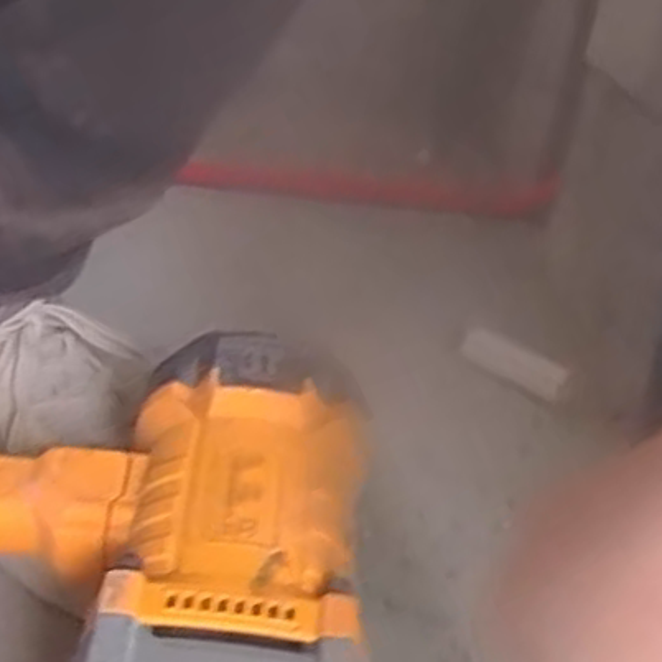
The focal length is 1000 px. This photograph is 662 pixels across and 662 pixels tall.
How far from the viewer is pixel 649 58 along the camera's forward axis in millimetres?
720

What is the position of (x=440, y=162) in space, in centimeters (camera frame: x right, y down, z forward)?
(11.3, -17.0, 107.7)

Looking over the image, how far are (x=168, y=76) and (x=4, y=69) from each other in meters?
0.052

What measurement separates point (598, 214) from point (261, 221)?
0.899 feet

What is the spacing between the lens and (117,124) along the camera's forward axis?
32.5cm

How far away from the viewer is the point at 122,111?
32.4cm

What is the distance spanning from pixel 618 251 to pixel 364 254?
22.0cm

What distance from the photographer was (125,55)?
312 millimetres

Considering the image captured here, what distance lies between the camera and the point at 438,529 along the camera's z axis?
51.3cm

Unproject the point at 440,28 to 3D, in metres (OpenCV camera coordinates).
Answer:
(0.107, -0.290, 1.040)

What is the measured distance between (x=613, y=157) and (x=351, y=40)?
15.36 inches

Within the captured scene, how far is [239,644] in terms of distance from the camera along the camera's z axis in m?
0.291

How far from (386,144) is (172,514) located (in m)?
0.820

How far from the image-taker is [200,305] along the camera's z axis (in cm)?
80.8

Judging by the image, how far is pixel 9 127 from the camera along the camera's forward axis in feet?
1.113

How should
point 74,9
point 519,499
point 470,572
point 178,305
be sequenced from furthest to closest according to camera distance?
point 178,305, point 519,499, point 470,572, point 74,9

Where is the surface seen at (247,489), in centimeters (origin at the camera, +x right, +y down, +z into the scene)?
(-2.8, 5.4, 33.3)

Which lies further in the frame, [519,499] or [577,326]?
[577,326]

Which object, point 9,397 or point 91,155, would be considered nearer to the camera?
point 91,155

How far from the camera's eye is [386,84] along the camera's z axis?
1076 mm

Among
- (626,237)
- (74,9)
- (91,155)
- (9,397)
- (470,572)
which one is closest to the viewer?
(74,9)

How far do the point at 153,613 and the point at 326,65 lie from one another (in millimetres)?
875

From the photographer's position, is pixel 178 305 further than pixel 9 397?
Yes
